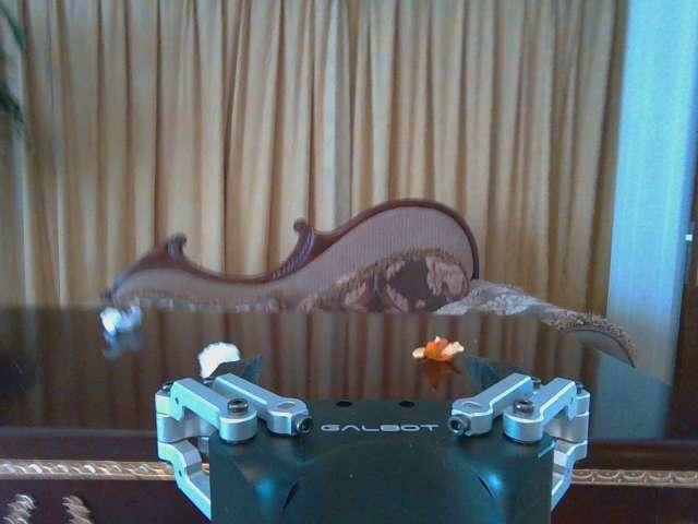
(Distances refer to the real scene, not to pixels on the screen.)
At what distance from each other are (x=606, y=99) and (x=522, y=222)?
84.5 centimetres

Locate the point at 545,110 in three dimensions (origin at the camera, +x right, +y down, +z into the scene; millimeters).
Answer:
(1171, -887, 2453)

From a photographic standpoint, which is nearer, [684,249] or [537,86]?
[684,249]

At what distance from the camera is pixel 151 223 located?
243.9cm

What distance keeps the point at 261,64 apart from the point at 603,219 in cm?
219.7

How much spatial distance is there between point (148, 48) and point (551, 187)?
2.416 meters

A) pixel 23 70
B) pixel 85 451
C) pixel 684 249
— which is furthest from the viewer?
pixel 23 70

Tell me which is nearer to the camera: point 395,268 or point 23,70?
point 395,268

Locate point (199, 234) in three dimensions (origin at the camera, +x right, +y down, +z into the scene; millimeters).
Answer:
(-843, -174, 2485)

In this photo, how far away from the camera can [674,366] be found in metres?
1.674

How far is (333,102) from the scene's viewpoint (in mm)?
2382

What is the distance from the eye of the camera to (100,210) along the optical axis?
95.88 inches

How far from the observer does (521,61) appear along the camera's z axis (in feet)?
8.028

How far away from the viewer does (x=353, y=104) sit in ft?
8.021

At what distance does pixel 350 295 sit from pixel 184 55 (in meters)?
1.727

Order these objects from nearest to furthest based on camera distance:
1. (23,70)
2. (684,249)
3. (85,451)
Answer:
(85,451)
(684,249)
(23,70)

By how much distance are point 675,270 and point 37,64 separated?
328.9 centimetres

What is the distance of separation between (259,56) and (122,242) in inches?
52.13

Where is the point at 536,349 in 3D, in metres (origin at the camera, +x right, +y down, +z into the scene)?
(0.261, 0.117, 0.576)

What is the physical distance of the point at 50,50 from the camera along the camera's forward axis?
7.666 feet

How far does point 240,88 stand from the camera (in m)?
2.404

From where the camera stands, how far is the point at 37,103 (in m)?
2.360
